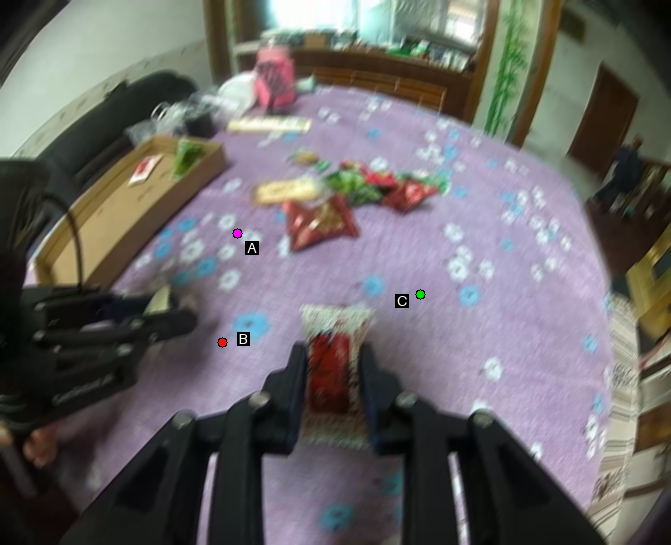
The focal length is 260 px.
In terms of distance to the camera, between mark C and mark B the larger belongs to mark C.
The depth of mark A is 9.6 in.
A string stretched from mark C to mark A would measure 7.2 in.
